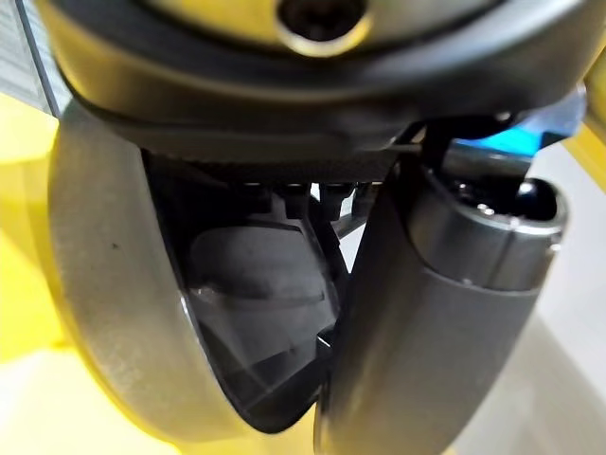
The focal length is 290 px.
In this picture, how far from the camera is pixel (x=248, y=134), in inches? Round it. 2in
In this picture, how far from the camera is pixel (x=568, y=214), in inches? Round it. 2in
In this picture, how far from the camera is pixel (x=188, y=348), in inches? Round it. 3in
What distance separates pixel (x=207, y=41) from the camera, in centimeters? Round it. 4cm
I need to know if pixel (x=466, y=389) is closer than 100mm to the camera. yes
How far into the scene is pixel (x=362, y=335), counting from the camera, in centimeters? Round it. 6cm
